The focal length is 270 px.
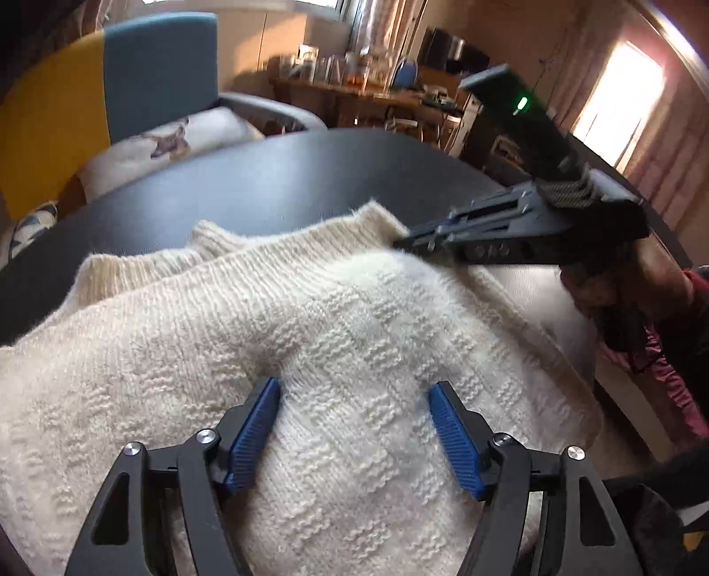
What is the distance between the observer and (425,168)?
1.393 feet

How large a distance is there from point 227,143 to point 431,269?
26.78 inches

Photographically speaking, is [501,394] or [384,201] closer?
[501,394]

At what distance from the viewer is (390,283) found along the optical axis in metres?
0.158

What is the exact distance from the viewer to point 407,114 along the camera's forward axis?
1.126 m

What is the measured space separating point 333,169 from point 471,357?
32.2cm

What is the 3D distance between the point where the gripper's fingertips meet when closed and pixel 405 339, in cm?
3.5

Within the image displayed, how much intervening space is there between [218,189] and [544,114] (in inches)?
12.86

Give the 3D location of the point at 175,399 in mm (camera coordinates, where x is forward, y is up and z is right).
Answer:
(98, -39, -78)

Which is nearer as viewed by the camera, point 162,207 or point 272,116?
point 162,207

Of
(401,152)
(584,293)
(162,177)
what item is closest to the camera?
(584,293)

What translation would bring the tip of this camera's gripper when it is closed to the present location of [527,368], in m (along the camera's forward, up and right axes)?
(0.013, -0.001, 0.109)

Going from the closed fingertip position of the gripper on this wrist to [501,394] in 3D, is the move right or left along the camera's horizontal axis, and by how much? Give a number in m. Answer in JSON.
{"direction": "right", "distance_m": 0.082}

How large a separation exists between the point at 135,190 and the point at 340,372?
0.380m

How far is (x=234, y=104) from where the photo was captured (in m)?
0.616

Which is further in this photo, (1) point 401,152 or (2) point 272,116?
(2) point 272,116

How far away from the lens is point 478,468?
0.215 feet

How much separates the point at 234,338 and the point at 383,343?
0.237ft

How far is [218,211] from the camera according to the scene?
25.1cm

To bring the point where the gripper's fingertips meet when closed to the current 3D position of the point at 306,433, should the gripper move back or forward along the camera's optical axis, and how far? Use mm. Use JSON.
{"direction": "back", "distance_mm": 30}

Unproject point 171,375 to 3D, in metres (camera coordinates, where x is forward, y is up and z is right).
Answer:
(0.103, -0.029, -0.083)

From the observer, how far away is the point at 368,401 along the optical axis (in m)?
0.114

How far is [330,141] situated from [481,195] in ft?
0.944

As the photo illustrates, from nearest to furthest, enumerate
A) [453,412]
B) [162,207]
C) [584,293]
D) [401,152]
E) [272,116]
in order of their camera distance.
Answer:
[453,412]
[584,293]
[162,207]
[401,152]
[272,116]

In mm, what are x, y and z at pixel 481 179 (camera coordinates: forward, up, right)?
(470, 271, 265)

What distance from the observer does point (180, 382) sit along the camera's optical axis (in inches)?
4.04

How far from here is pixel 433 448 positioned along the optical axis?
0.339ft
